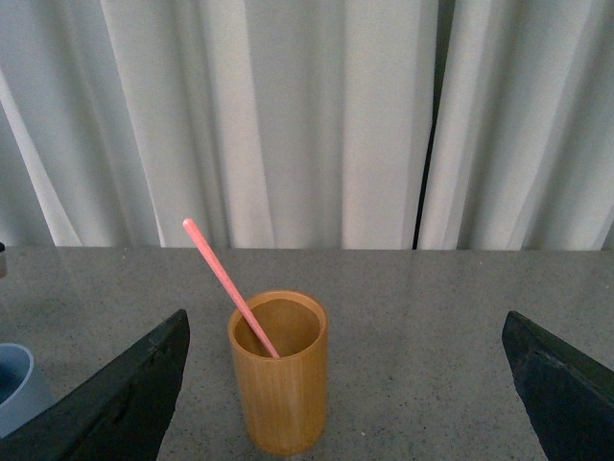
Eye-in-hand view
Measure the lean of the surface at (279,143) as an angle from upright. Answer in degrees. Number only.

3

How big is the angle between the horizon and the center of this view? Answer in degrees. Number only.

29

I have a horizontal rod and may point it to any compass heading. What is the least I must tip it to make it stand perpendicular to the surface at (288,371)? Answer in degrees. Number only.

1

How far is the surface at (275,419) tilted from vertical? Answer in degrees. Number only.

3

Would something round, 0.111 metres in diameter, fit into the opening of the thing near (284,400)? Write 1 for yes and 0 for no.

0

